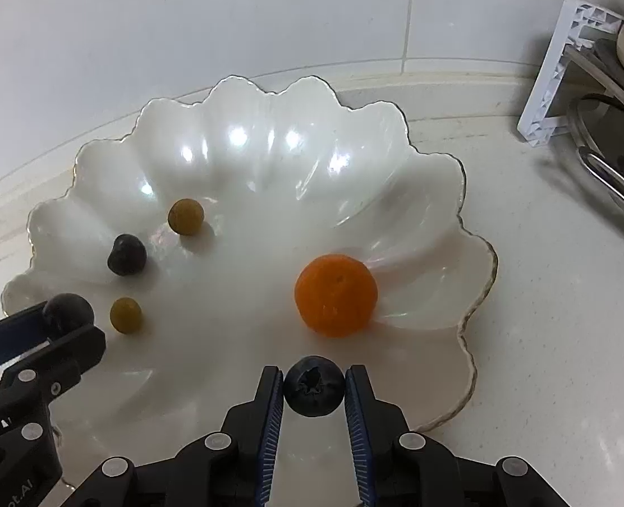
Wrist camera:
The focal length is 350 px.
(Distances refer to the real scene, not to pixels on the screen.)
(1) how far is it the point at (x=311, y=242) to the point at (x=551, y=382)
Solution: The vector from the point at (x=311, y=242) to the point at (x=551, y=382) has a length of 19.2 cm.
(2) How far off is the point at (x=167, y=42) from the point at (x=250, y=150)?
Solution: The Euclidean distance from the point at (x=250, y=150) to the point at (x=167, y=42) measures 11.1 cm.
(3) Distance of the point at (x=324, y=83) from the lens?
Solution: From the look of it, the point at (x=324, y=83) is 23.0 cm from the camera.
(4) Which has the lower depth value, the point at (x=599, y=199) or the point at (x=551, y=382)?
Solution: Of the point at (x=599, y=199) and the point at (x=551, y=382), the lower depth value goes to the point at (x=551, y=382).
